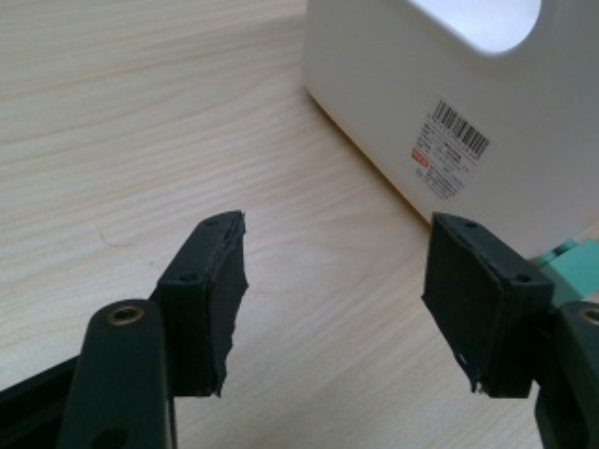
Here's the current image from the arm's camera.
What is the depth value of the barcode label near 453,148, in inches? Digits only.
5.9

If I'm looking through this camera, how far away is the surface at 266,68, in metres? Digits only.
0.256

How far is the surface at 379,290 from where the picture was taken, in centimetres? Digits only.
17.1

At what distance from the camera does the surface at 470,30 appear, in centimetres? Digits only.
12.9

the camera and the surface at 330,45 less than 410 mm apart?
Yes.

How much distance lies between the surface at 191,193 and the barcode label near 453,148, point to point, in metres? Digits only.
0.115

